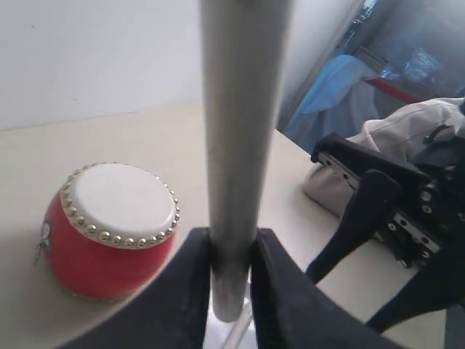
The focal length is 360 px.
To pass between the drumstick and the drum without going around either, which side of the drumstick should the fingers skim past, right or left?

Left.

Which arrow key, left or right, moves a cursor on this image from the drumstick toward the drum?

Left.

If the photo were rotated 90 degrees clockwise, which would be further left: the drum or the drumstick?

The drum.

